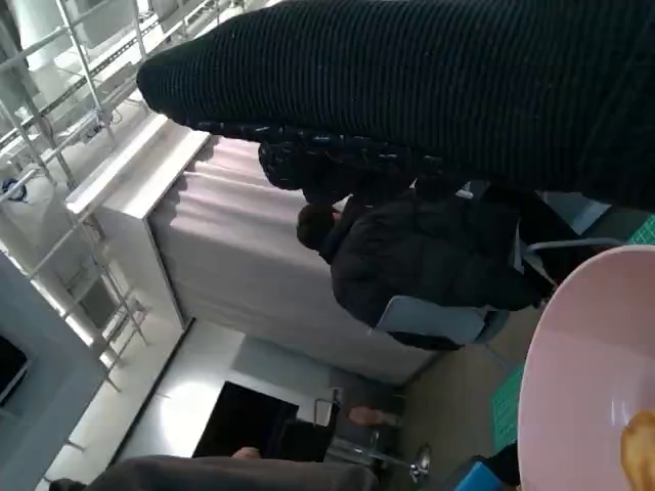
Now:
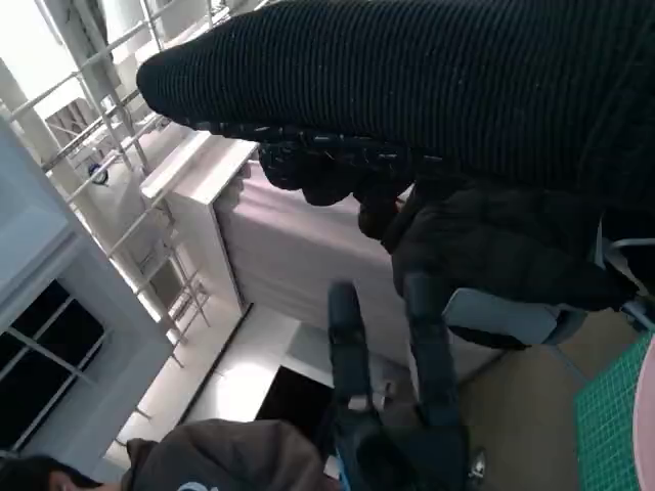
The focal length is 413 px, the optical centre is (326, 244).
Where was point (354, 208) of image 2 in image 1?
[294, 219]
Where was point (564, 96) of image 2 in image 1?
on the gripper
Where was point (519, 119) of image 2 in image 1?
on the gripper
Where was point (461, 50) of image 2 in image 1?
on the gripper
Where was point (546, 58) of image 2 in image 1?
on the gripper
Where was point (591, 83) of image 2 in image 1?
on the gripper
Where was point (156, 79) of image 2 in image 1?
on the gripper
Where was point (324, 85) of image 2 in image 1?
on the gripper
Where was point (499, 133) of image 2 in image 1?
on the gripper
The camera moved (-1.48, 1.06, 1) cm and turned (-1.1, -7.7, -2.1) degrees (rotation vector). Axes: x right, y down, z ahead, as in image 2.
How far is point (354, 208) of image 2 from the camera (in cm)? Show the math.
In image 1: (294, 219)
Lens distortion: small
Corrected for the turn = (294, 219) rotated by (1.1, 7.7, 2.1) degrees = (351, 211)
Shift in x = 351 − 354 = -3 px, too small to triangulate
Estimated depth ≈ 169.5 cm
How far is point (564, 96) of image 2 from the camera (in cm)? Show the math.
In image 1: it moves with the camera, so can't triangulate
Estimated depth ≈ 5.3 cm
